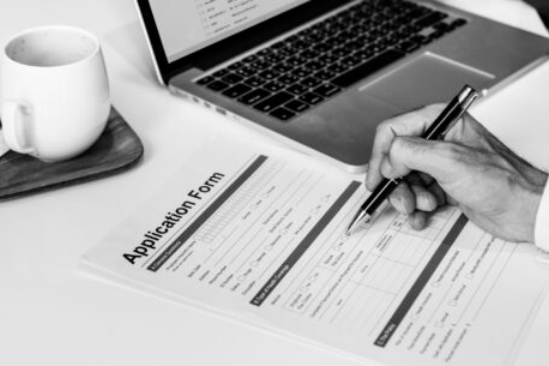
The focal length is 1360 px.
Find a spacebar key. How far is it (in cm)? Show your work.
Location: (368, 68)
Edge pixels: (335, 84), (401, 52)
Apparent size = sqrt((401 - 335)^2 + (84 - 52)^2) = 73 px
Physical size ≈ 6.2 cm
Depth = focal length * physical size / apparent size = 1360 * 6.2 / 73 = 115.5 cm
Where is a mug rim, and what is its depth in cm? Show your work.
Location: (56, 28)
Edge pixels: (4, 47), (99, 43)
Apparent size = sqrt((99 - 4)^2 + (47 - 43)^2) = 95 px
Physical size ≈ 7.1 cm
Depth = focal length * physical size / apparent size = 1360 * 7.1 / 95 = 101.6 cm
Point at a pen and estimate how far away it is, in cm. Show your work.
Location: (429, 134)
Edge pixels: (346, 232), (472, 88)
Apparent size = sqrt((472 - 346)^2 + (232 - 88)^2) = 191 px
Physical size ≈ 13.9 cm
Depth = focal length * physical size / apparent size = 1360 * 13.9 / 191 = 99.0 cm
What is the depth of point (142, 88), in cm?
114.3
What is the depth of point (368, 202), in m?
0.981
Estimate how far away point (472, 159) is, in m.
0.968
